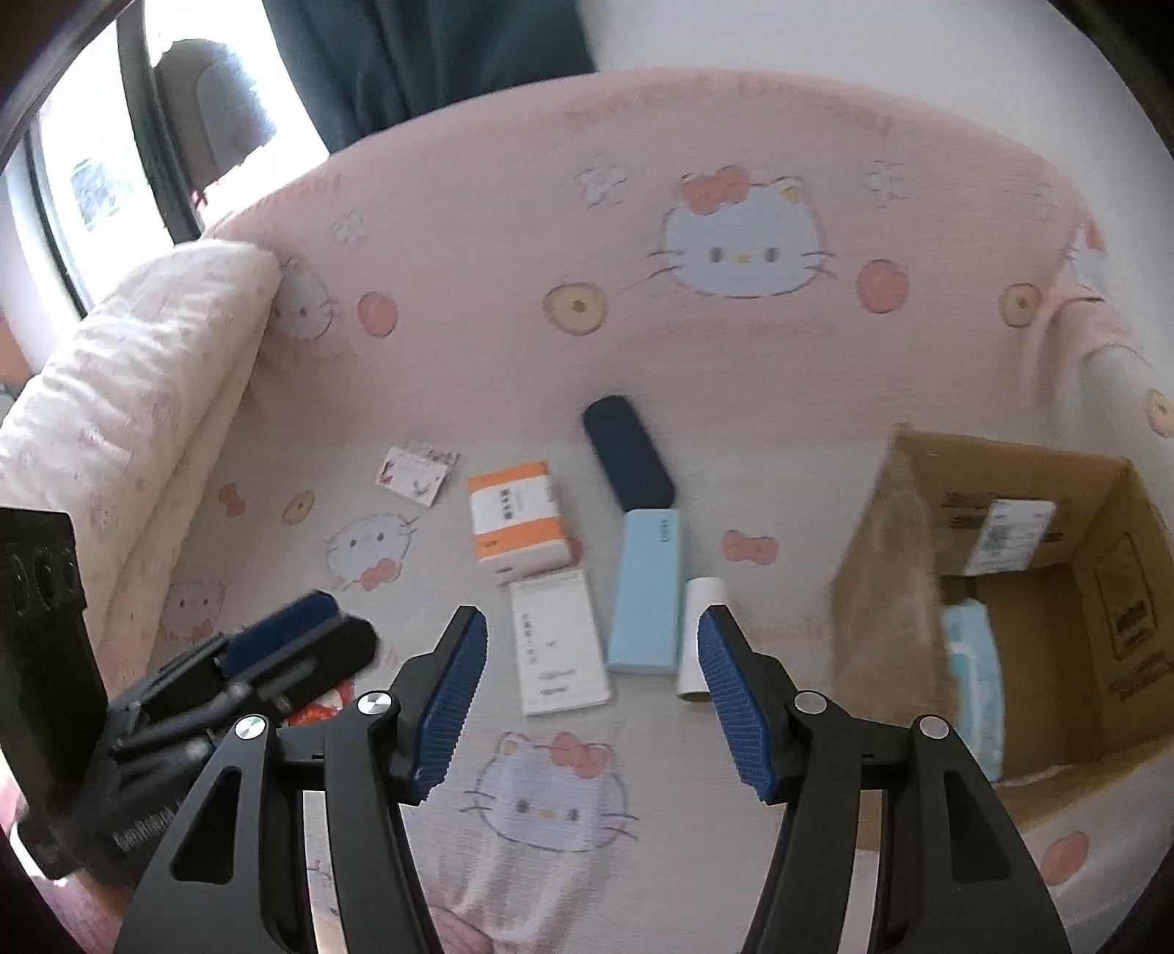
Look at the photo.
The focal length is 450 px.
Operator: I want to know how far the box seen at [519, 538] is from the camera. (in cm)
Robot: 41.4 centimetres
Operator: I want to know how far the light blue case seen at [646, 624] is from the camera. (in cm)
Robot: 36.4 centimetres
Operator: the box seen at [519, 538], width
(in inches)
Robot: 3.3 inches
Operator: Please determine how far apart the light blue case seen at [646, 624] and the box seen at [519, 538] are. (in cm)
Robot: 14.0 centimetres
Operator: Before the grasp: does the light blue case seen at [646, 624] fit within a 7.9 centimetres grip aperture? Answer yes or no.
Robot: yes
